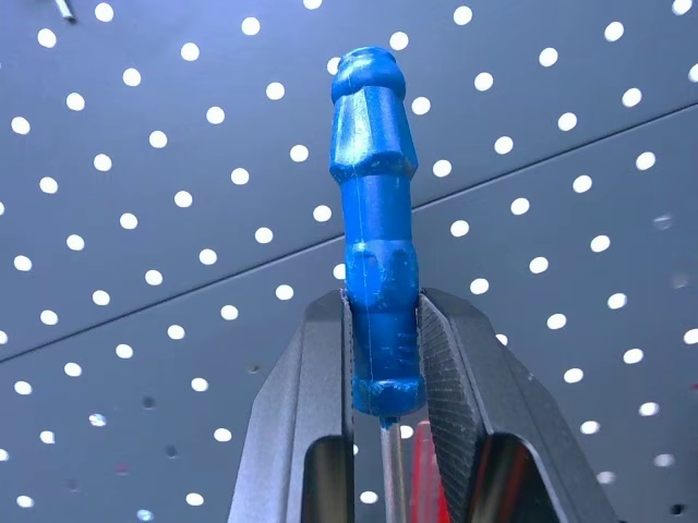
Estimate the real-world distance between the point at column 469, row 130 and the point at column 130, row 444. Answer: 0.184 m
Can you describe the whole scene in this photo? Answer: A gripper with two dark jaws holds a screwdriver by its shiny blue handle, with the metal shaft pointing down. Behind it are grey-blue panels dotted with rows of round holes, many showing white, and a diagonal seam runs between the panels. Something red shows near the bottom between the jaws.
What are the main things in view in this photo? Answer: Screwdriver, gripper jaws, perforated panels
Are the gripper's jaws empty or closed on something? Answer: They are closed on a blue handle.
